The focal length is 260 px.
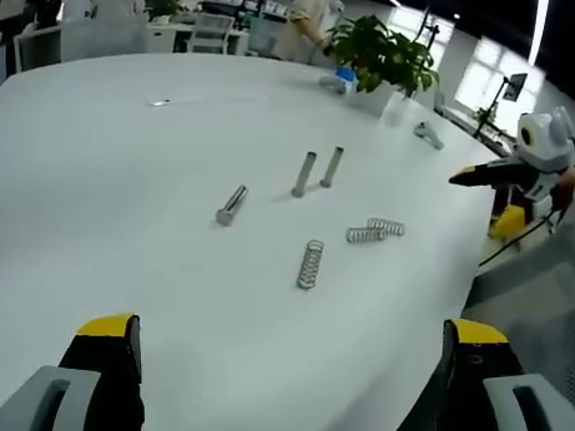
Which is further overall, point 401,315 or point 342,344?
point 401,315

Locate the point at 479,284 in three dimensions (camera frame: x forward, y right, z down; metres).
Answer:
(0.294, 0.272, 0.104)

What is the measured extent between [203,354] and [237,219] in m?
0.143

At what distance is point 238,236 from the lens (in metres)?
0.253

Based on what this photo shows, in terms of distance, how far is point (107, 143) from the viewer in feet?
0.987

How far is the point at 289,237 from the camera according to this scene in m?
0.270

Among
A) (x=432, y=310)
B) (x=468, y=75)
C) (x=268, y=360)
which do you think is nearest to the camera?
(x=268, y=360)

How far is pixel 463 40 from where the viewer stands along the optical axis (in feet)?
11.491

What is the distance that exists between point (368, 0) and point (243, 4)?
2.932m

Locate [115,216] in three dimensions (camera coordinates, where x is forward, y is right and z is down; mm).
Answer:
(220, -170, 3)

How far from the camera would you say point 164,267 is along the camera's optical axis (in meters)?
0.201

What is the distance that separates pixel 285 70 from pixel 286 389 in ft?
3.770

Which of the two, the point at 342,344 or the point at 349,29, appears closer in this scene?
the point at 342,344

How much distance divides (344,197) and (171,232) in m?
0.230

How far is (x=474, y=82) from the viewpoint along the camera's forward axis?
3.684 metres

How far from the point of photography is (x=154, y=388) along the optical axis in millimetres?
128

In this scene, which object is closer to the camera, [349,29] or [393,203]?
[393,203]

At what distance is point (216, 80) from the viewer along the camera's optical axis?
0.645 meters

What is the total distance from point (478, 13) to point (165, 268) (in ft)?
19.016

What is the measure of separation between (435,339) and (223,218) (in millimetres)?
244

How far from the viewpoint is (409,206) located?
39.4cm

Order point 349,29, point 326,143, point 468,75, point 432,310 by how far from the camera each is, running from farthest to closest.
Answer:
point 468,75
point 349,29
point 326,143
point 432,310

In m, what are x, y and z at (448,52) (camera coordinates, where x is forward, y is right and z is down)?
(3.819, 3.229, -3.249)
